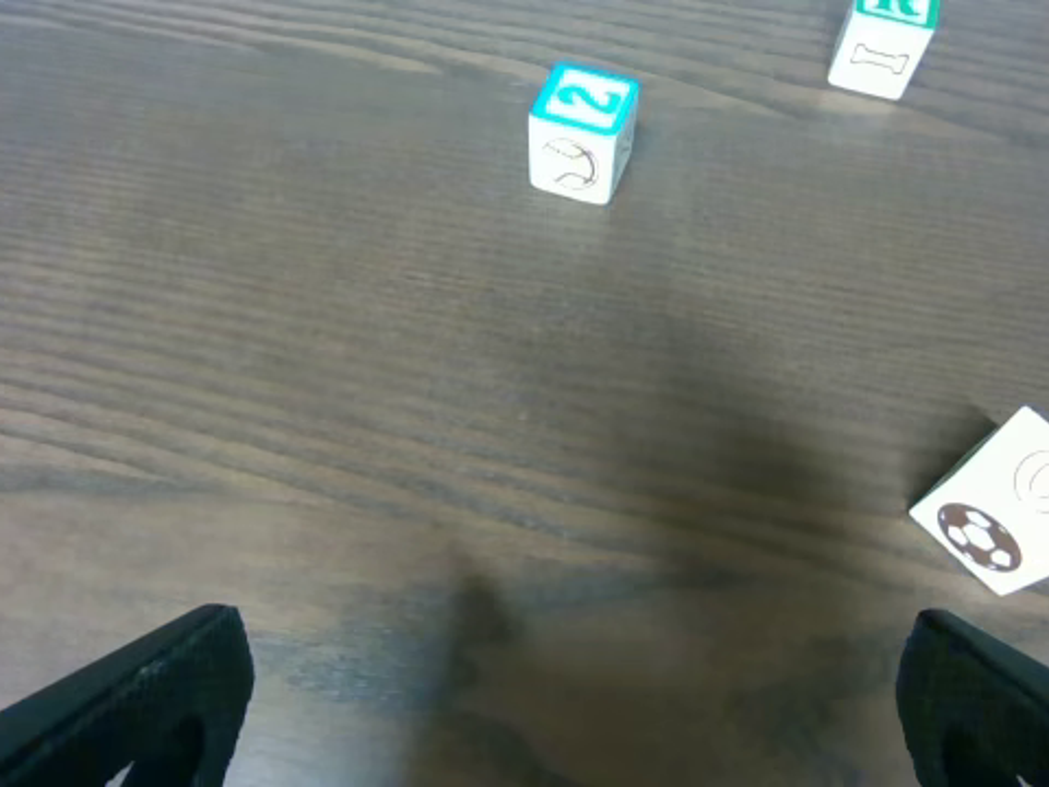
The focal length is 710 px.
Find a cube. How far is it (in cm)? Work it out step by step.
Position in the image: (586, 108)
Endpoints: (564, 196), (595, 71)
Span in pixels = √((595 − 564)² + (196 − 71)²) = 129 px
Real span ≈ 4.1 cm
Depth = focal length × real span / span in pixels = 710 × 4.1 / 129 = 22.6 cm
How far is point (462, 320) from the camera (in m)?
0.22
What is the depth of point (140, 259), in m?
0.23
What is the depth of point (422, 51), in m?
0.28
